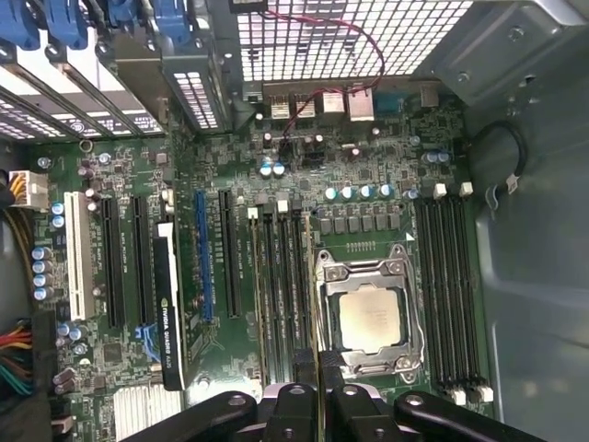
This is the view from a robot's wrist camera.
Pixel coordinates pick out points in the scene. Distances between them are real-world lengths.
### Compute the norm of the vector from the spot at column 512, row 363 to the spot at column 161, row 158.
About 28.6cm

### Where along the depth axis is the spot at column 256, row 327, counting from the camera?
About 26.1cm

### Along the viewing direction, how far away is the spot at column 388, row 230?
About 27.2cm

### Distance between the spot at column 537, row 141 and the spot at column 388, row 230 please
About 10.8cm

